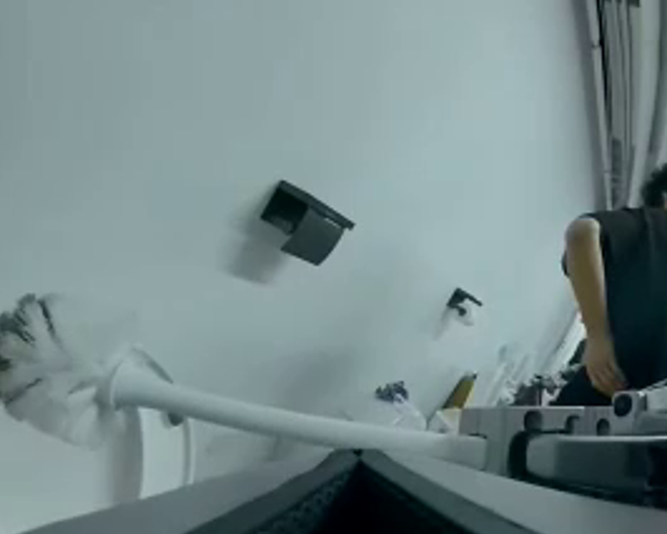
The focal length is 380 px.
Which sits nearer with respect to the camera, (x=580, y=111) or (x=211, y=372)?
(x=211, y=372)

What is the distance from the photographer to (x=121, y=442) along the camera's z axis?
1.524ft

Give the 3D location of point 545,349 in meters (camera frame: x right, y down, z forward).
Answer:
(1.966, 0.782, 3.189)

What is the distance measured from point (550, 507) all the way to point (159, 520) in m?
0.087

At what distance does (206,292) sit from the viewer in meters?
0.838

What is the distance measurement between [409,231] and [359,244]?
9.23 inches

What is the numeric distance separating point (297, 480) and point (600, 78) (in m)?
2.668

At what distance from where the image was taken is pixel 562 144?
1.855 meters

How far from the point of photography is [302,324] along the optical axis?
109.3cm

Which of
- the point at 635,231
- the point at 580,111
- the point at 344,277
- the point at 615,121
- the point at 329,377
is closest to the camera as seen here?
the point at 635,231

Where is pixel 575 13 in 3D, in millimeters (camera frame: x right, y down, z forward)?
(1196, -1266, 1459)

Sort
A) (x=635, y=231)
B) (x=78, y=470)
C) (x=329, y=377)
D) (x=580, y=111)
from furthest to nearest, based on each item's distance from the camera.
1. (x=580, y=111)
2. (x=329, y=377)
3. (x=635, y=231)
4. (x=78, y=470)

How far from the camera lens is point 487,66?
1.181 metres

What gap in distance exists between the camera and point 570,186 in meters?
2.199

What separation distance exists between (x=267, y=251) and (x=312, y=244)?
129mm

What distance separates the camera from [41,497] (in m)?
0.393

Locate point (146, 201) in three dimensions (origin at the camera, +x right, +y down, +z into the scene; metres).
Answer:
(-0.352, -0.121, 0.668)

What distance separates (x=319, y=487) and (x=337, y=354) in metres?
1.210

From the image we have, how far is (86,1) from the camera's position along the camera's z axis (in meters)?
0.465

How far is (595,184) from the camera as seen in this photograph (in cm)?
263.0

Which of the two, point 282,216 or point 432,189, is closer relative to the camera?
point 282,216

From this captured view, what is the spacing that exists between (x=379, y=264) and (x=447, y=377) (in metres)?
1.141

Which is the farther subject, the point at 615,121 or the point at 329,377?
the point at 615,121
